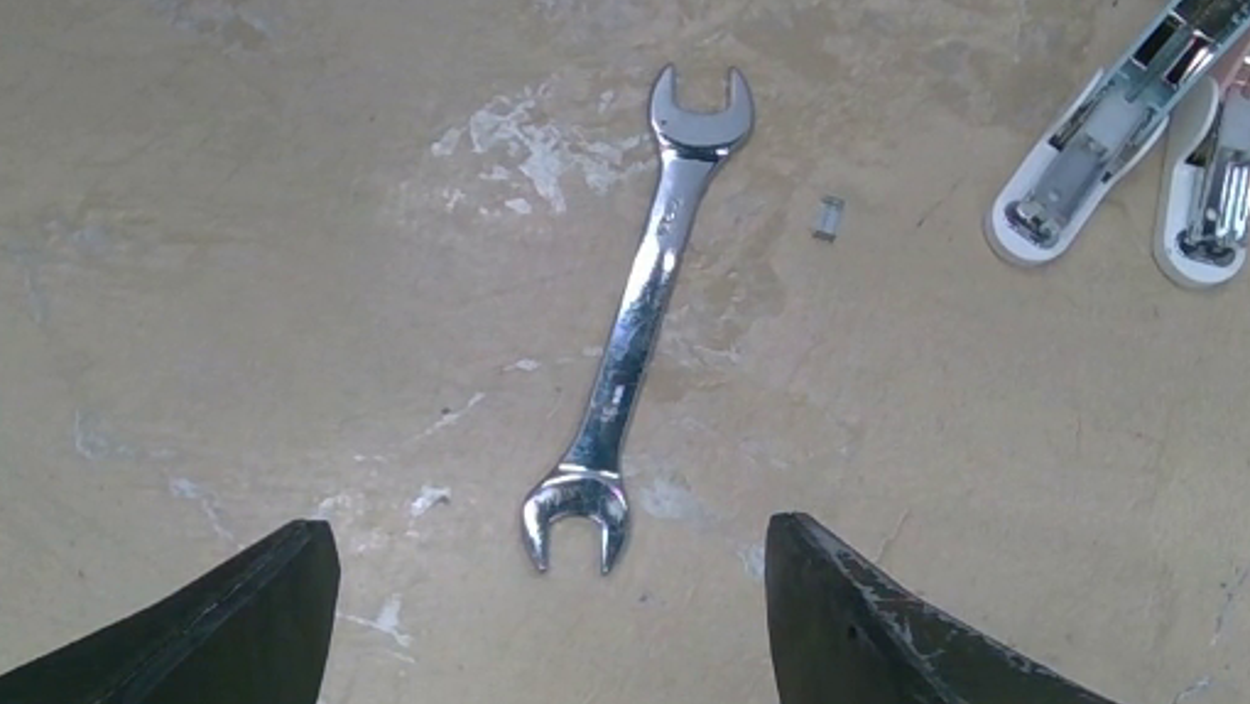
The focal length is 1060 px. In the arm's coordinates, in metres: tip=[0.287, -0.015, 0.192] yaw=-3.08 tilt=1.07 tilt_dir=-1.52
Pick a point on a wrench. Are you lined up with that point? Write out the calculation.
Wrench: pixel (579, 489)
Spot straight below the gripper: (567, 578)
Gap right in the image ≈ 0.004 m
Gap up in the image ≈ 0.027 m
Image right, in the arm's axes = (cos(yaw), sin(yaw)) = (cos(-3.08), sin(-3.08)) = (-0.998, -0.062)
Image up, in the arm's axes = (-sin(yaw), cos(yaw)) = (0.062, -0.998)
Move = gap right · image right + gap up · image up = 0.004 · (-0.998, -0.062) + 0.027 · (0.062, -0.998) = (-0.002, -0.027) m
New position = tip + move = (0.287, -0.015) + (-0.002, -0.027) = (0.285, -0.042) m
Distance to move = √((-0.002)² + (-0.027)²) = 0.027 m
Lined up (within 0.02 m)? 0.027 ≥ 0.02, so no
